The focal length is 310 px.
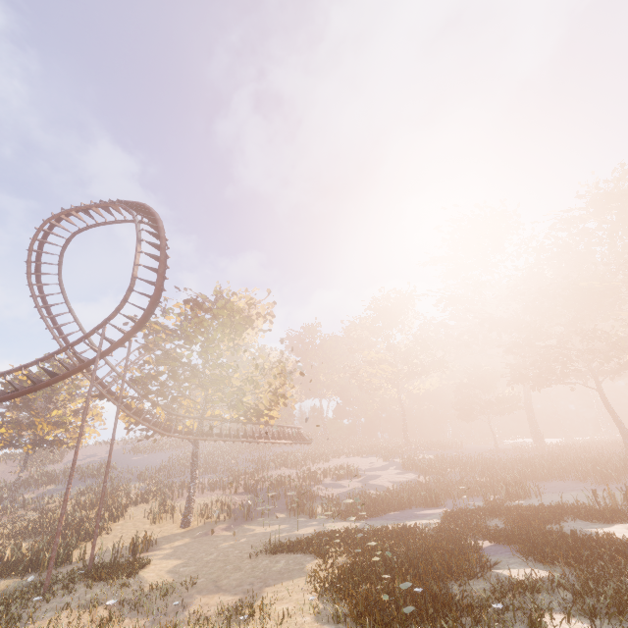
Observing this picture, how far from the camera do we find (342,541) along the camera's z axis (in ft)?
48.1

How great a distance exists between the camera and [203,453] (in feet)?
180

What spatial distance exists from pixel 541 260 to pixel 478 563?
4744 cm

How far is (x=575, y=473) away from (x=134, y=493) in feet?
145

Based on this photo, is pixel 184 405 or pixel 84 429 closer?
pixel 184 405

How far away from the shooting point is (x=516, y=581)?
316 inches

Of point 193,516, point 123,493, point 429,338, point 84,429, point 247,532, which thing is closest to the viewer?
point 247,532

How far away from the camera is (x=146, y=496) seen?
113ft

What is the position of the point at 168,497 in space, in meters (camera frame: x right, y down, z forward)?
(-14.05, 17.74, 30.28)

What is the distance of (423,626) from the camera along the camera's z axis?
6266mm

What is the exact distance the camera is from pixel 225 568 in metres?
13.8

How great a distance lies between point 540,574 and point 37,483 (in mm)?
56775

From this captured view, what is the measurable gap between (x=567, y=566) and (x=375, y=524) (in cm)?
1270

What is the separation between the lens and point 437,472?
33375 millimetres

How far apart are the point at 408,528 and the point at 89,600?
1387cm

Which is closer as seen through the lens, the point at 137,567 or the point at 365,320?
the point at 137,567

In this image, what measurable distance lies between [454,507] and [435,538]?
10136 mm

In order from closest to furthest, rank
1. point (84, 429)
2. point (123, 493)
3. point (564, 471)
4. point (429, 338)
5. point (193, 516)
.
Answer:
point (193, 516)
point (564, 471)
point (123, 493)
point (84, 429)
point (429, 338)

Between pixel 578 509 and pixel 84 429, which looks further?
pixel 84 429

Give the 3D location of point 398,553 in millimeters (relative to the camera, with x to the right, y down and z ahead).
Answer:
(3092, 8739, 11438)

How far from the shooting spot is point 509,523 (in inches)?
601

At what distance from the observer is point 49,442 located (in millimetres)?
33375

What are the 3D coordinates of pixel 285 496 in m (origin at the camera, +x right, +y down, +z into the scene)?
(-2.70, 16.97, 29.28)
